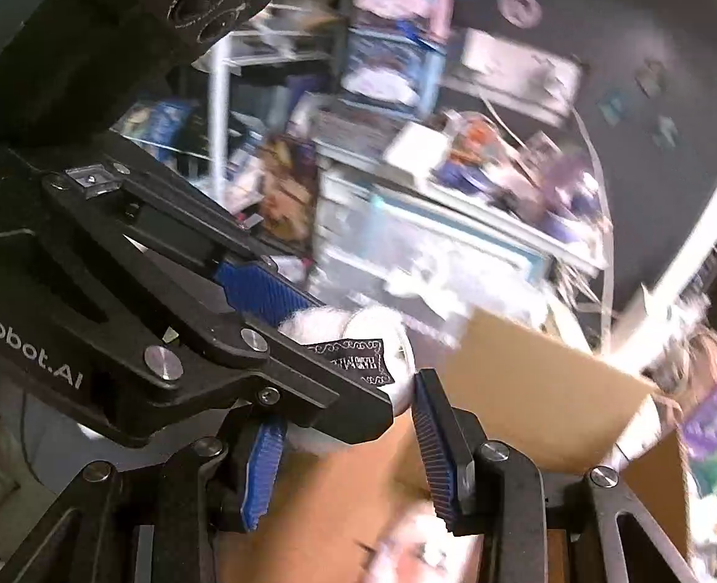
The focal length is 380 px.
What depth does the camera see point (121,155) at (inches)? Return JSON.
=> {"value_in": 4.2}
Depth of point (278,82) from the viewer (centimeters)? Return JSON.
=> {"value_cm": 54.9}
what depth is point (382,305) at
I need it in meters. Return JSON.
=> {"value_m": 0.371}
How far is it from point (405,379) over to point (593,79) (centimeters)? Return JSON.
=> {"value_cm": 47.6}
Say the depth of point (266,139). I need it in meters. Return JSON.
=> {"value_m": 0.436}
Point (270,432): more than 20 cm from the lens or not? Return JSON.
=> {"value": false}
